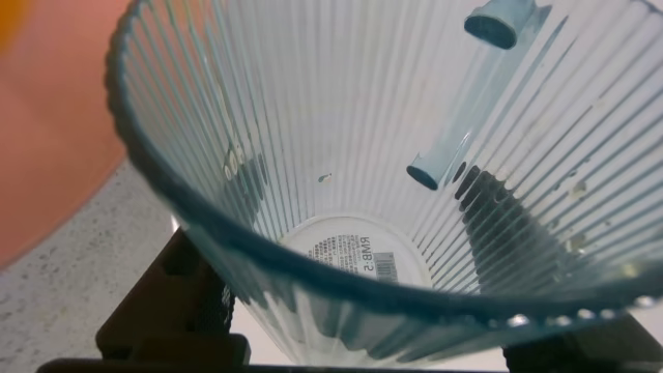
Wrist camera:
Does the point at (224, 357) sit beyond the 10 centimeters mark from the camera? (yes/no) no
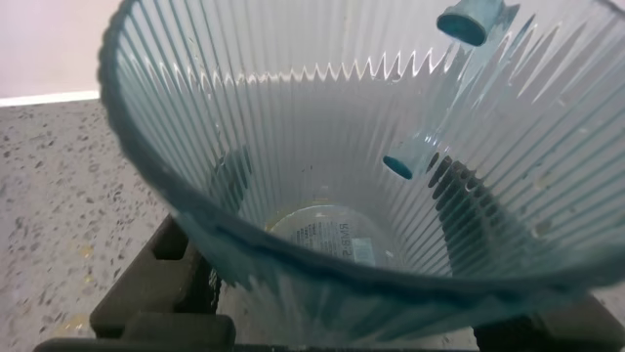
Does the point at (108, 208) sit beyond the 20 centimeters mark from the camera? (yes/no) no
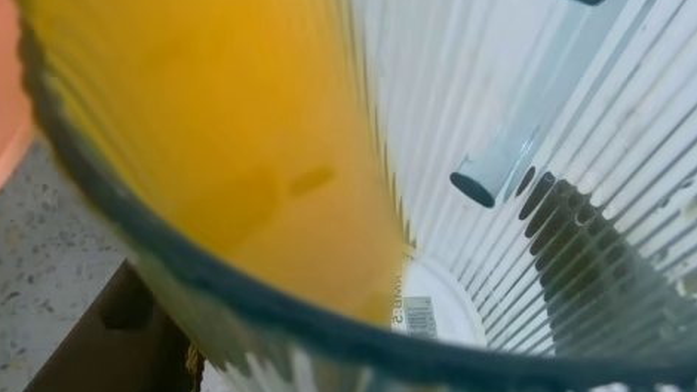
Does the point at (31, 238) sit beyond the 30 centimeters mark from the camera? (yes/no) no
